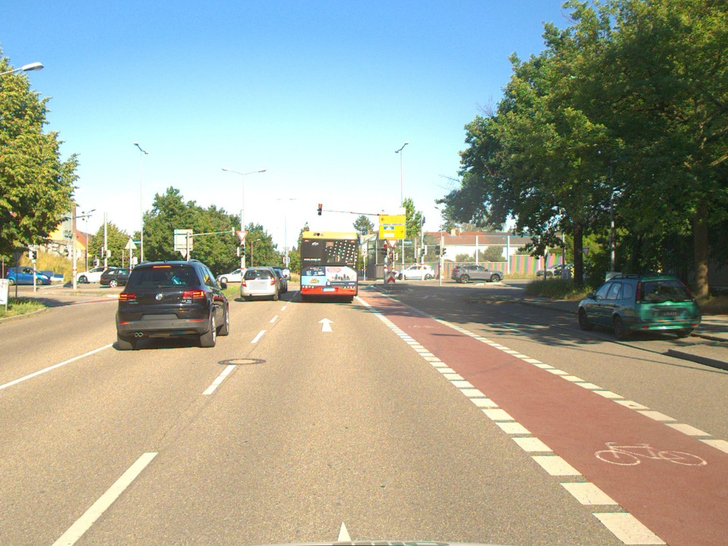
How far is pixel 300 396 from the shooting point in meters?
8.89

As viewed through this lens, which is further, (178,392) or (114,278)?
(114,278)

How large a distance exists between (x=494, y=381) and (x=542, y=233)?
31.6 meters

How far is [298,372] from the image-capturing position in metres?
10.9

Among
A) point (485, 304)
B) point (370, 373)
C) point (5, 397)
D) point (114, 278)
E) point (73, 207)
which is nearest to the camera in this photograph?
point (5, 397)

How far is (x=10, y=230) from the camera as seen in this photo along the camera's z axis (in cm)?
2812

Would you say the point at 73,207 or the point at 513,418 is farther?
the point at 73,207

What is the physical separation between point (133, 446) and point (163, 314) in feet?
23.2

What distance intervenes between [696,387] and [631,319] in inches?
268

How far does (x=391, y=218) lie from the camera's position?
55285 mm

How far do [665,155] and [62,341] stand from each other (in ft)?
54.7

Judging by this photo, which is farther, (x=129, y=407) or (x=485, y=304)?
(x=485, y=304)

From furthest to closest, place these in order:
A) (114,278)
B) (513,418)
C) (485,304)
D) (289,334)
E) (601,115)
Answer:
(114,278) > (485,304) > (601,115) > (289,334) > (513,418)

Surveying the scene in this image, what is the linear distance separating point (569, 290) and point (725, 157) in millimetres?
10702

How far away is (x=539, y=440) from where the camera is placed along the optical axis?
680 cm

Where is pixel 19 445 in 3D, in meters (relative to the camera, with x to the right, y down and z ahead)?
(-3.09, 1.48, 6.55)

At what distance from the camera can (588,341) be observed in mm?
16845

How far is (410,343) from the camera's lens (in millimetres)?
15468

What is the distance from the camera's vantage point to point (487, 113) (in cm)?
3621

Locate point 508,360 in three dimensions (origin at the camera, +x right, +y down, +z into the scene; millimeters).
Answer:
(2530, 1455, 12916)

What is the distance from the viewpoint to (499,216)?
128 feet

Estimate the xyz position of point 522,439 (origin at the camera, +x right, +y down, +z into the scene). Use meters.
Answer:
(1.46, 1.47, 6.85)

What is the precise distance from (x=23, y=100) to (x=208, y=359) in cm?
2039
